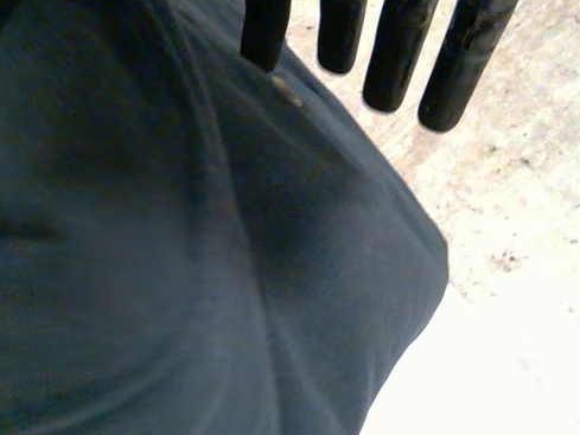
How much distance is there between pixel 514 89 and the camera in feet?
1.906

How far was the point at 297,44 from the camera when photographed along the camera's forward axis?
693 mm

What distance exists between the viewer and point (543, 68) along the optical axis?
56.8cm

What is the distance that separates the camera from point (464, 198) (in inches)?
23.73

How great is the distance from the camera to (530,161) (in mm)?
574

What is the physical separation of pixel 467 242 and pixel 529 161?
12.1cm

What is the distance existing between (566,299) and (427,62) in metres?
0.335

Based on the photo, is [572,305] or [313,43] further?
[313,43]

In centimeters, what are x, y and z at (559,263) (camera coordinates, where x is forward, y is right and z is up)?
(56.2, 31.2, -5.3)

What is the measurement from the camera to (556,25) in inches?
22.14

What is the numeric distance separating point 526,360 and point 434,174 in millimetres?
247

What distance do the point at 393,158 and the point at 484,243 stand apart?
15.7 centimetres

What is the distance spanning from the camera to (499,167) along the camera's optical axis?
58.7cm

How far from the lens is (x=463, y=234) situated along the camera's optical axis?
1.979 ft

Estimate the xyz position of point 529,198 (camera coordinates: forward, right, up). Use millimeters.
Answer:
(574, 286, 23)
